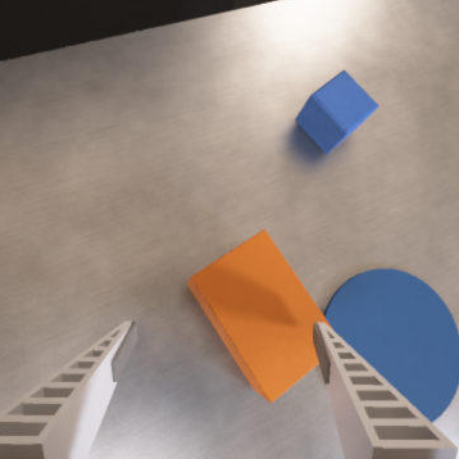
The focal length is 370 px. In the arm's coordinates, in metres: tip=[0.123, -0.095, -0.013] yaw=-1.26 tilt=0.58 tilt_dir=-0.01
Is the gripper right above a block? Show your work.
Block: at (260, 314)
Spot straight below the gripper: (215, 328)
Error right in the picture ≈ 0.017 m
Error up in the picture ≈ 0.007 m
Picture right, in the arm's axes = (cos(yaw), sin(yaw)) = (cos(-1.26), sin(-1.26)) = (0.306, -0.952)
Picture up, in the arm's axes = (-sin(yaw), cos(yaw)) = (0.952, 0.306)
Move = error right × picture right + error up × picture up = 0.017 × (0.306, -0.952) + 0.007 × (0.952, 0.306) = (0.012, -0.014) m
New position = tip + move = (0.123, -0.095) + (0.012, -0.014) = (0.135, -0.109) m
Length of the move = √(0.012² + (-0.014)²) = 0.018 m
Lined up (within 0.02 m)? 0.018 < 0.02, so yes
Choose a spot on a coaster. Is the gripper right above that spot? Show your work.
Coaster: at (401, 335)
Spot straight below the gripper: (215, 328)
Error right in the picture ≈ 0.110 m
Error up in the picture ≈ -0.003 m
Picture right, in the arm's axes = (cos(yaw), sin(yaw)) = (cos(-1.26), sin(-1.26)) = (0.306, -0.952)
Picture up, in the arm's axes = (-sin(yaw), cos(yaw)) = (0.952, 0.306)
Move = error right × picture right + error up × picture up = 0.110 × (0.306, -0.952) + (-0.003) × (0.952, 0.306) = (0.031, -0.106) m
New position = tip + move = (0.123, -0.095) + (0.031, -0.106) = (0.154, -0.201) m
Length of the move = √(0.031² + (-0.106)²) = 0.110 m
Lined up (within 0.02 m)? 0.110 ≥ 0.02, so no
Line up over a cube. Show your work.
Cube: at (335, 110)
Spot straight below the gripper: (215, 328)
Error right in the picture ≈ 0.063 m
Error up in the picture ≈ 0.126 m
Picture right, in the arm's axes = (cos(yaw), sin(yaw)) = (cos(-1.26), sin(-1.26)) = (0.306, -0.952)
Picture up, in the arm's axes = (-sin(yaw), cos(yaw)) = (0.952, 0.306)
Move = error right × picture right + error up × picture up = 0.063 × (0.306, -0.952) + 0.126 × (0.952, 0.306) = (0.139, -0.021) m
New position = tip + move = (0.123, -0.095) + (0.139, -0.021) = (0.262, -0.116) m
Length of the move = √(0.139² + (-0.021)²) = 0.141 m
Lined up before the move (within 0.02 m)? 0.141 ≥ 0.02, so no
